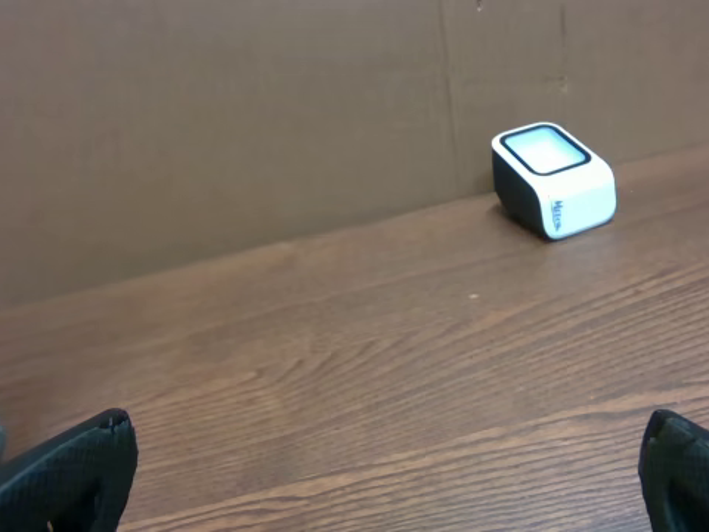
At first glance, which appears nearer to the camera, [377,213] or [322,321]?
[322,321]

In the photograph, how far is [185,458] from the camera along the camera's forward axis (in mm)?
338

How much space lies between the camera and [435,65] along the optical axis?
56.3 centimetres

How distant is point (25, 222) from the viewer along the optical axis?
625 mm

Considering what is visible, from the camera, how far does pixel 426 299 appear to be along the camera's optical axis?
1.460 feet

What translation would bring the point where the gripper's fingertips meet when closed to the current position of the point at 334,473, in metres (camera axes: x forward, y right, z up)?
(0.204, -0.016, -0.095)

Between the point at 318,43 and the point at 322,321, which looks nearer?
the point at 322,321

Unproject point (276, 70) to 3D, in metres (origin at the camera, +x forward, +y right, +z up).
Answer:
(0.557, -0.089, 0.225)

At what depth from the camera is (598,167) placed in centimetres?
47.5

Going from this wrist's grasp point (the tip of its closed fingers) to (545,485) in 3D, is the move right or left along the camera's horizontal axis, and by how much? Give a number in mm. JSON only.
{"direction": "right", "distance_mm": 102}

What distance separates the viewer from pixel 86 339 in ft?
1.701

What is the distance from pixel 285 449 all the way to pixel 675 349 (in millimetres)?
279

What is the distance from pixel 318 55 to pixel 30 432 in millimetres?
463

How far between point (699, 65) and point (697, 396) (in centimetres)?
49.9

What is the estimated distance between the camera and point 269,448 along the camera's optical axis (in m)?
0.330

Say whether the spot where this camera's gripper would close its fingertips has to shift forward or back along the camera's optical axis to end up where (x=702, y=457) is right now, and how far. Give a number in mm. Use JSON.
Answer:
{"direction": "back", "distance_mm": 24}

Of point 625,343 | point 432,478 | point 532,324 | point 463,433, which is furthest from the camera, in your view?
point 532,324

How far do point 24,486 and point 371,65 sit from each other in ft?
1.843

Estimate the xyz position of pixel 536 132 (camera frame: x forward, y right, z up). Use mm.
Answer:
(528, 205, 150)

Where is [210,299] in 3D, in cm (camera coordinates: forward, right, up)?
(53.8, -15.8, -3.7)

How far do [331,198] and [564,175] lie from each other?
0.290 meters

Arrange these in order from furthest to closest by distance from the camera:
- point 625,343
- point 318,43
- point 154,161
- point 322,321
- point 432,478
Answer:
point 154,161 → point 318,43 → point 322,321 → point 625,343 → point 432,478

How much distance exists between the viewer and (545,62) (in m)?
0.568

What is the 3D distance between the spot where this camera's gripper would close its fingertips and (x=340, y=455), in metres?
0.233

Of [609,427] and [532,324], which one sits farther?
[532,324]

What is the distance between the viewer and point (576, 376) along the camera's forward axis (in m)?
0.322

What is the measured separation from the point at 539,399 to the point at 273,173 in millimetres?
428
